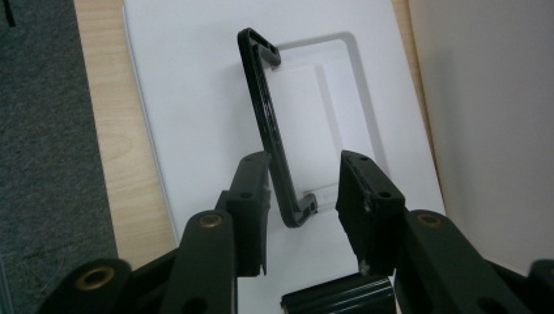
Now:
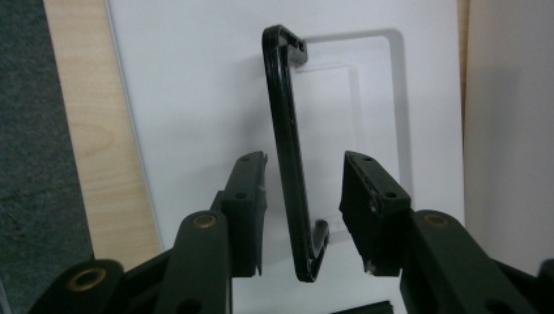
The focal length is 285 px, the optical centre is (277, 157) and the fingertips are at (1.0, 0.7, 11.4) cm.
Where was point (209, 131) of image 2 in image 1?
[209, 132]
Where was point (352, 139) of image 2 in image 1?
[327, 127]
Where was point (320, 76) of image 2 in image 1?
[292, 73]
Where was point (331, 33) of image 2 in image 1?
[297, 39]
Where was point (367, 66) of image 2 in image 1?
[331, 64]
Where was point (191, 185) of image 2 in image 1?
[199, 184]
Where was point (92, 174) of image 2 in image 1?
[115, 174]
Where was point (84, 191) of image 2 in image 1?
[108, 189]
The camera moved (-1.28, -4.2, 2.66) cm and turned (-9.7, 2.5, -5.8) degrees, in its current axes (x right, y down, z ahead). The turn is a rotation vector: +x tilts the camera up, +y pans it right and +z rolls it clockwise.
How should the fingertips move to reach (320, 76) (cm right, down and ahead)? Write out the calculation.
In image 1: (292, 73)
Lens distortion: small
Corrected for the turn = (292, 73) rotated by (9.7, -2.5, 5.8) degrees = (292, 19)
Disparity in y = 19 - 76 = -57 px
Pixels from centre = 19 - 157 = -138 px
Depth = (focal length * move down - pixels from centre * move ahead) / disparity = (285 * (-4.2) - (-138) * 2.66) / (-57) = (-1197 - (-367.08)) / (-57) = -829.92 / (-57) = 14.6 cm
Right of the camera = (x - centre x) * depth / focal length = (320 - 277) * 14.6 / 285 = 2.2 cm
Down from the camera = (y - centre y) * depth / focal length = (76 - 157) * 14.6 / 285 = -4.1 cm
Offset = (right, down, depth) - fingertips = (2.2, -4.1, 14.6) - (1.0, 0.7, 11.4) = (1.2, -4.8, 3.2) cm
Between the fingers? no
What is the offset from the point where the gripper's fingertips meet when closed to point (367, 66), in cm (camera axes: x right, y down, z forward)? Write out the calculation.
In image 1: (331, 64)
Lens distortion: small
Corrected for the turn = (331, 64) rotated by (9.7, -2.5, 5.8) degrees = (334, 14)
Disparity in y = 14 - 66 = -52 px
Pixels from centre = 14 - 157 = -143 px
Depth = (focal length * move down - pixels from centre * move ahead) / disparity = (285 * (-4.2) - (-143) * 2.66) / (-52) = (-1197 - (-380.38)) / (-52) = -816.62 / (-52) = 15.7 cm
Right of the camera = (x - centre x) * depth / focal length = (367 - 277) * 15.7 / 285 = 5.0 cm
Down from the camera = (y - centre y) * depth / focal length = (66 - 157) * 15.7 / 285 = -5.0 cm
Offset = (right, down, depth) - fingertips = (5.0, -5.0, 15.7) - (1.0, 0.7, 11.4) = (4.0, -5.7, 4.3) cm
Between the fingers? no
